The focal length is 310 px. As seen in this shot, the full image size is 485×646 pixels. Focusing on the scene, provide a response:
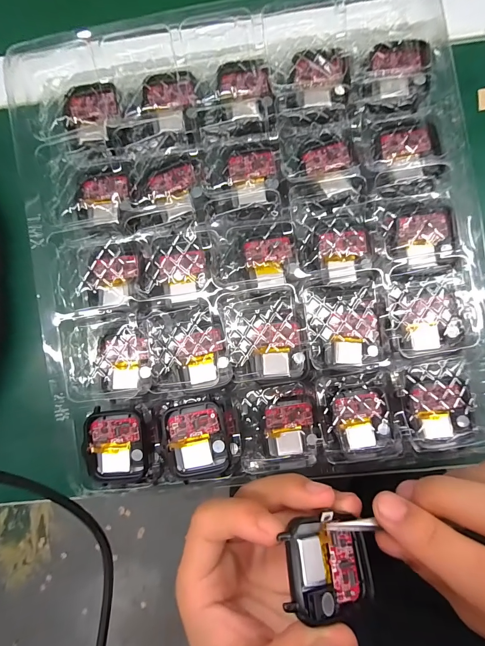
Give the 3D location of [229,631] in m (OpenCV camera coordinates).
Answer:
(-0.006, 0.147, 0.136)

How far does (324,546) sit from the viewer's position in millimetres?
129

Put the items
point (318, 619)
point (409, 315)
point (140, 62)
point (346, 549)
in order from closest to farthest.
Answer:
point (318, 619) < point (346, 549) < point (409, 315) < point (140, 62)

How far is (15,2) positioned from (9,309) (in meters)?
1.059

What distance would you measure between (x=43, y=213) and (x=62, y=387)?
0.109 m

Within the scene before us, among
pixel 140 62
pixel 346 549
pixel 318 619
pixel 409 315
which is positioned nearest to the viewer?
pixel 318 619

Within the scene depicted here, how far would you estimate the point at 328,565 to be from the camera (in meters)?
0.126

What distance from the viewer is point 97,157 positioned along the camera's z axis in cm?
20.9

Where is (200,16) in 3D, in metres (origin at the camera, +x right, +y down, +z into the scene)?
(-0.025, -0.183, 0.205)

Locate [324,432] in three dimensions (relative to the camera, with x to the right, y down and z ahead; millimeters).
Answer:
(50, 68, 184)

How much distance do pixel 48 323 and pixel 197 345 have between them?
90 millimetres

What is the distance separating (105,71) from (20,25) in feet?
3.316

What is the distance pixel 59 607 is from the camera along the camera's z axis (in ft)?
2.893

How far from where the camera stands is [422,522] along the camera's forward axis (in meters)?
0.120

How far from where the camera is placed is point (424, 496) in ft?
0.426

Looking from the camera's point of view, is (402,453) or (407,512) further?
(402,453)

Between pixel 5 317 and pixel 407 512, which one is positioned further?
pixel 5 317

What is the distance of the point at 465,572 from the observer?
0.105m

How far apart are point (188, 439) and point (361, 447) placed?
0.109 m

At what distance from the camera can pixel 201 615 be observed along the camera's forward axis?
0.458 ft

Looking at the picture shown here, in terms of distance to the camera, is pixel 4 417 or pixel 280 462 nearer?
pixel 280 462

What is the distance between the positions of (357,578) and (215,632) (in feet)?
0.238

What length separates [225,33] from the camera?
0.683 feet
